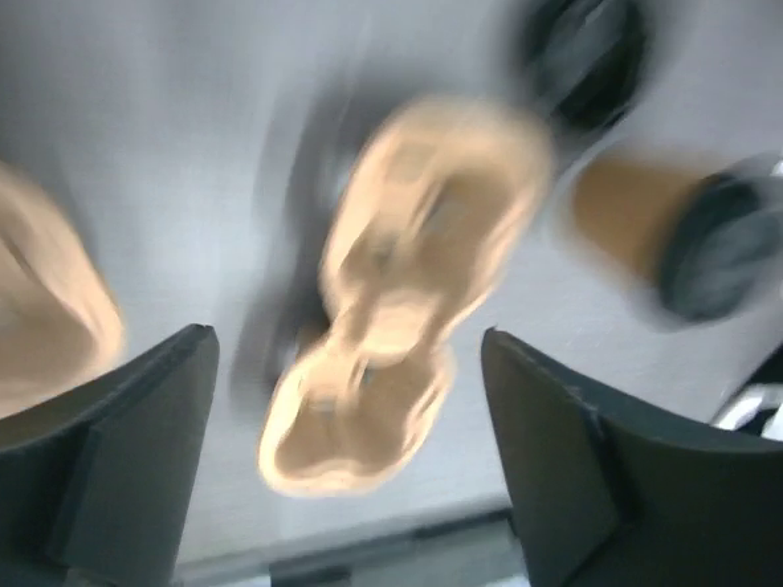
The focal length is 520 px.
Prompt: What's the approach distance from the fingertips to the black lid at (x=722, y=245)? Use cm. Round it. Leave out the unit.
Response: 10

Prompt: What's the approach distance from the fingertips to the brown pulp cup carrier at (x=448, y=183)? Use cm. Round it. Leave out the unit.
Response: 13

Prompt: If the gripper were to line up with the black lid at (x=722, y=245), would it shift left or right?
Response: right

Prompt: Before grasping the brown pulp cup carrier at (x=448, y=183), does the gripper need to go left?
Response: No

